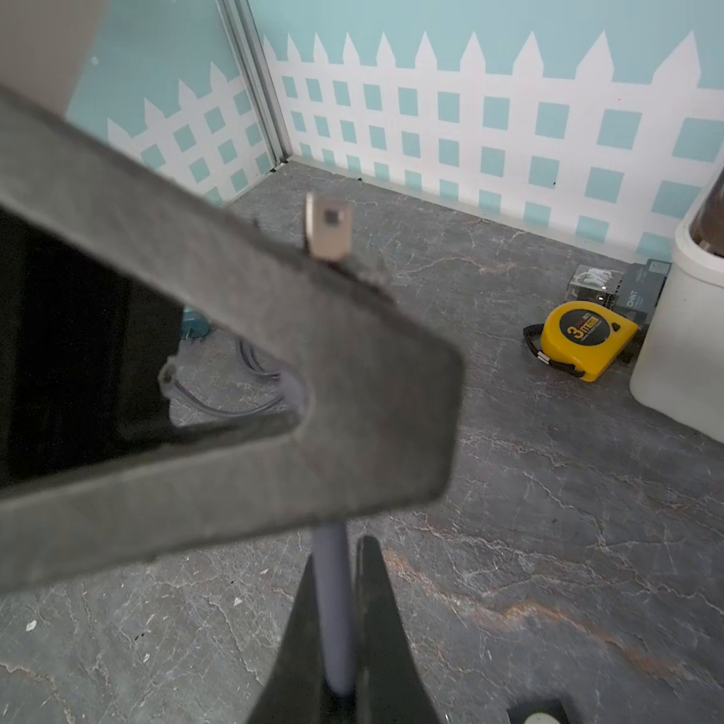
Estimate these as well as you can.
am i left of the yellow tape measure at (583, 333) Yes
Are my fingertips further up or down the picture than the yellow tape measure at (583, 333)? Down
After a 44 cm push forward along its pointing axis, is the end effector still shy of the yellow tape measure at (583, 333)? No
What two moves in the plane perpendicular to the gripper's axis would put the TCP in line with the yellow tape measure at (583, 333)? Right: 19.0 cm / down: 4.1 cm
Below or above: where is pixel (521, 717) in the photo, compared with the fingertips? Below
